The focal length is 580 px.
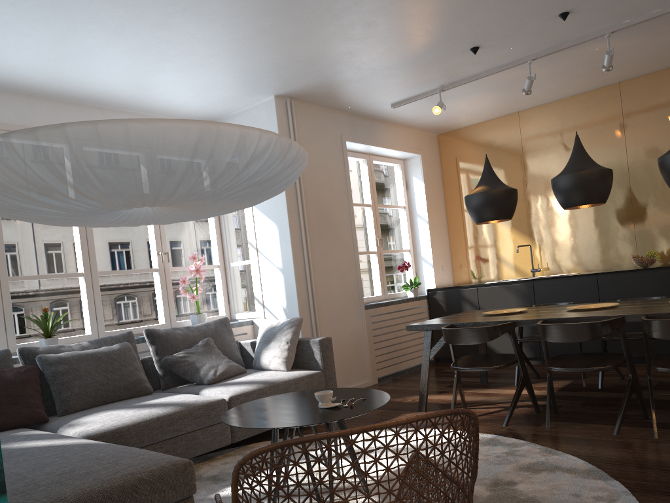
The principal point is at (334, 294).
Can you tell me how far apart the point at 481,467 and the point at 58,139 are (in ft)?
8.17

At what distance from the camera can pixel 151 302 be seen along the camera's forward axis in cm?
5159

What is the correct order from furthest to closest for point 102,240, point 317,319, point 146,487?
point 102,240 > point 317,319 > point 146,487

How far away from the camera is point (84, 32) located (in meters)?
3.60

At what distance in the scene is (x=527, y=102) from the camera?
20.6 ft

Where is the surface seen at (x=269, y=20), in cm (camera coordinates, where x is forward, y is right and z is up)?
(372, -42, 176)

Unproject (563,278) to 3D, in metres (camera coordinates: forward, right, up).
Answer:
(5.77, 2.28, 0.17)

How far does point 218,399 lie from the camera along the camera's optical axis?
148 inches

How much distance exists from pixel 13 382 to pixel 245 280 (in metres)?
55.1

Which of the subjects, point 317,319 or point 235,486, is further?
point 317,319

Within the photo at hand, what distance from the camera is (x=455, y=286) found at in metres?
6.53

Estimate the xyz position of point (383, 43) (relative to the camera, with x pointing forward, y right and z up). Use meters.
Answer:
(4.28, 0.36, 1.86)

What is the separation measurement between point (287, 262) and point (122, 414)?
2.20 m

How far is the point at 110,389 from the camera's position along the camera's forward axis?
12.6ft

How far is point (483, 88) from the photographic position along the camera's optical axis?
18.5ft

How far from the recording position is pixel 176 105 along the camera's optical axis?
16.7 ft

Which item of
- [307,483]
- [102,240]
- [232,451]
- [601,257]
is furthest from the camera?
[102,240]

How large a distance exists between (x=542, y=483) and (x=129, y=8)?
3420mm

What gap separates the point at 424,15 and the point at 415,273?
3.61 meters

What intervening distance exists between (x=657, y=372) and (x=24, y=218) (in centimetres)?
487

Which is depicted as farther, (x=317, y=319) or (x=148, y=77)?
(x=317, y=319)

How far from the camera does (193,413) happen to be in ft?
11.7
